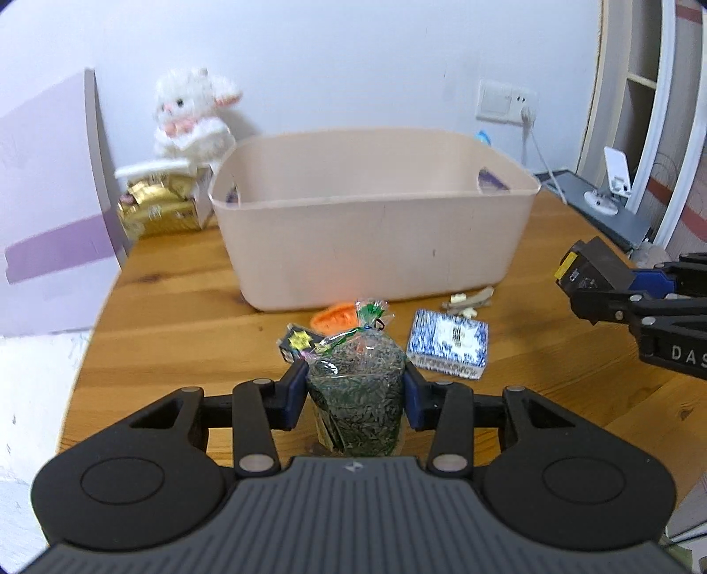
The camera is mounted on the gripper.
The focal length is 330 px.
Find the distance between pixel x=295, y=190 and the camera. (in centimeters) 40.2
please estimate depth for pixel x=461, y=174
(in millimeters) 401
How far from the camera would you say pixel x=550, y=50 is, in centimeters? 52.2
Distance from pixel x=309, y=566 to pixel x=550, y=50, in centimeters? 90.8
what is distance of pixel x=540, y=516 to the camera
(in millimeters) 39
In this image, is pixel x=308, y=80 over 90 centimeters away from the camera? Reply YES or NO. NO.
